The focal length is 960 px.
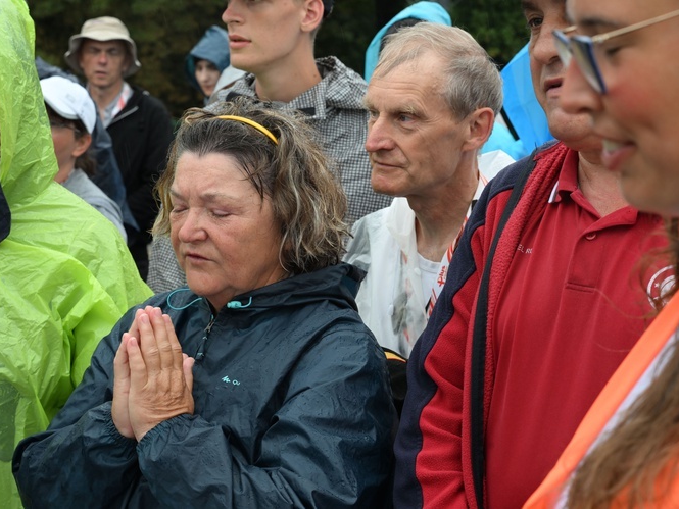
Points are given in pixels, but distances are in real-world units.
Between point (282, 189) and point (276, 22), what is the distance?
1.81 meters

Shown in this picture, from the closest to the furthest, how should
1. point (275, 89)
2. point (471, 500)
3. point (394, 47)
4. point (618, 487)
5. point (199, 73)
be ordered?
point (618, 487), point (471, 500), point (394, 47), point (275, 89), point (199, 73)

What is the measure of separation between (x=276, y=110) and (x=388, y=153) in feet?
1.70

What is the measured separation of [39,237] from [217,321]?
0.94 meters

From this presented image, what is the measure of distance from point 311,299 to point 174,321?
0.44 meters

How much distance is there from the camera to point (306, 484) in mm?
2146

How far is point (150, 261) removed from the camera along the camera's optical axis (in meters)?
4.23

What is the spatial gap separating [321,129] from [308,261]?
1495 millimetres

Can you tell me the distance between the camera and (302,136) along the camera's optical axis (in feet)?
9.05

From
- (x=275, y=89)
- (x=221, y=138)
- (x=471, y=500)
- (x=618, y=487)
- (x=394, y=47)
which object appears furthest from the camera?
(x=275, y=89)

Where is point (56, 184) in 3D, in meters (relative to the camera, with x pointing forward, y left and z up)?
(3.43, 1.02, 0.25)

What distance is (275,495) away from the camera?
2137 millimetres

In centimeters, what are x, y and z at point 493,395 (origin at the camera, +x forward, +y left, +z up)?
(214, -34, -31)

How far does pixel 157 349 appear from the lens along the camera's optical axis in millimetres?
2394

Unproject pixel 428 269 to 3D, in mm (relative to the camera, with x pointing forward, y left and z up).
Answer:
(3134, -290, -50)

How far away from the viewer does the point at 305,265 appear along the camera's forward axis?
2646mm

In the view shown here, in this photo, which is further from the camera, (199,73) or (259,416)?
(199,73)

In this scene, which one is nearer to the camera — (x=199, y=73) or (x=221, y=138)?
(x=221, y=138)

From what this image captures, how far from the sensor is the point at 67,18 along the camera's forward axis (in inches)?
403

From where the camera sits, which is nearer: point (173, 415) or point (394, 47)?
point (173, 415)

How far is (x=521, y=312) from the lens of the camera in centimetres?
208

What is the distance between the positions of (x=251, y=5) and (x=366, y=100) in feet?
3.85

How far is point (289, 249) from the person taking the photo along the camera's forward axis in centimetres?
263
